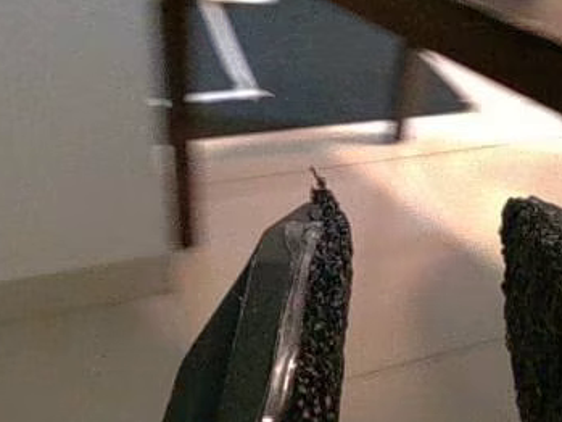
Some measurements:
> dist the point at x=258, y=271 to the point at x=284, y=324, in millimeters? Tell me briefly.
Looks like 10 mm.
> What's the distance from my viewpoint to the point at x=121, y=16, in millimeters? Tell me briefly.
About 899 mm from the camera.
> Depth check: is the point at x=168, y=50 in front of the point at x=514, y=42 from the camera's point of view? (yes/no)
no
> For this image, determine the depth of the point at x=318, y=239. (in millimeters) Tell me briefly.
About 90 mm.
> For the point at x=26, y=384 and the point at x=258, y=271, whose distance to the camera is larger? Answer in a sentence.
The point at x=26, y=384 sits farther back.
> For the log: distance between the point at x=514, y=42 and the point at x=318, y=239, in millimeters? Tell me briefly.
Approximately 493 mm.
